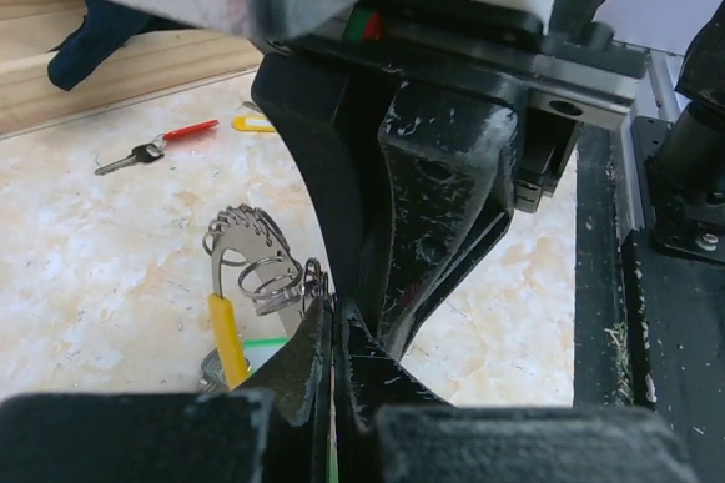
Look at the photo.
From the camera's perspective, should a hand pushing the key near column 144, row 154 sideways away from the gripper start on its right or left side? Right
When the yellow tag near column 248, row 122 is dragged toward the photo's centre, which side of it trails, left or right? Left
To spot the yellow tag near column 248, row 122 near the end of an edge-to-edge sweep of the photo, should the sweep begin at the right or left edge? Right
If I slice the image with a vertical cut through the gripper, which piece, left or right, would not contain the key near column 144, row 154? Right
